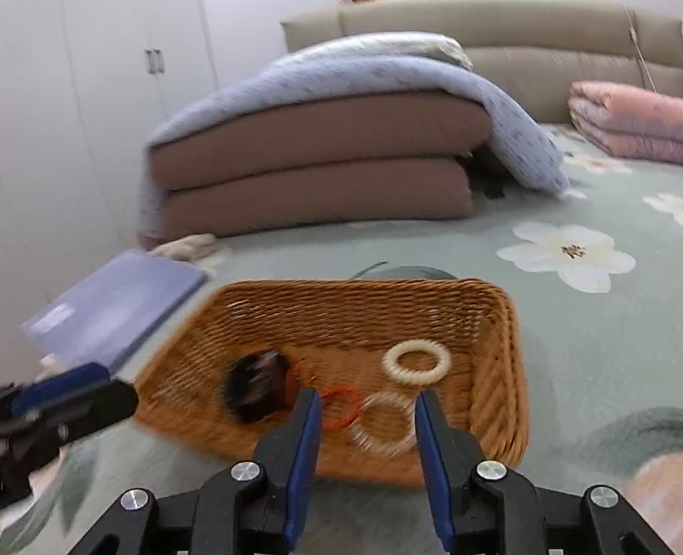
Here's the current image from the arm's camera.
Depth order question: does point column 197, row 232 come after the wicker basket located at column 512, row 337 going away from the camera?

yes

How much further from the lens than point column 617, row 501 is point column 257, row 270? A rough figure will do.

approximately 50 cm

How much further away from here is point column 122, row 142 than point column 315, row 173? A rough figure will do.

approximately 66 cm

Which one is more in the foreground, the purple flat box located at column 125, row 306 or point column 393, row 37?

the purple flat box located at column 125, row 306

Report the depth value at point column 80, row 225. A rough figure will do.

approximately 110 cm

